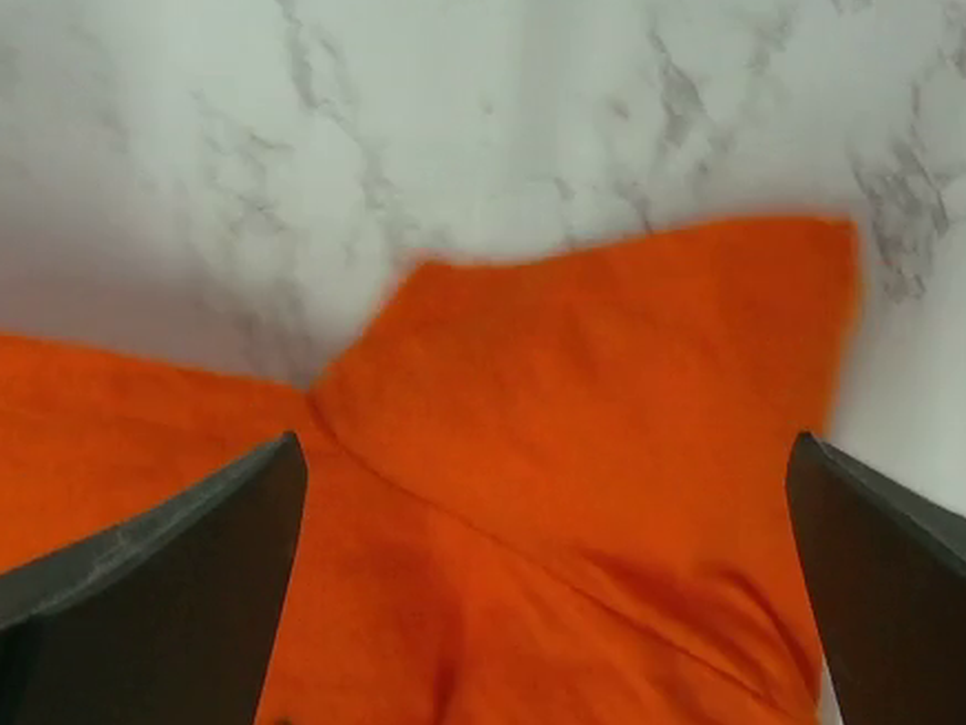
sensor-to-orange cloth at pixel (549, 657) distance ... 302 mm
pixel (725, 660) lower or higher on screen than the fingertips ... lower
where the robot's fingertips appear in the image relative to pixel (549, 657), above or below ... above
